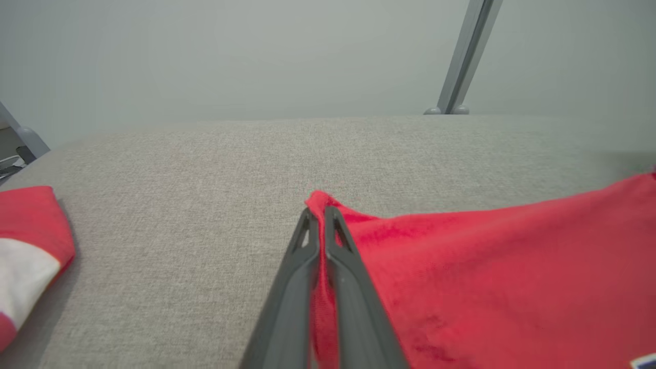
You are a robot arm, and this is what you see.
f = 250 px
What is the depth value of the spot at x=176, y=104?
(a) 93.2 cm (b) 173.0 cm (c) 27.0 cm (d) 50.2 cm
Answer: d
How far does the camera sit from the spot at x=392, y=165?
(a) 21.9 cm (b) 10.7 cm
Answer: a
Is the spot at x=62, y=44 in front of the spot at x=93, y=121, as seen from the camera?
(a) Yes (b) No
Answer: a
Of the spot at x=515, y=155 and the spot at x=82, y=26, which one is farther from the camera?
(a) the spot at x=82, y=26 (b) the spot at x=515, y=155
Answer: a
Taking 100 cm as the threshold, is the spot at x=545, y=28 beyond it from the camera?
(a) No (b) Yes
Answer: a
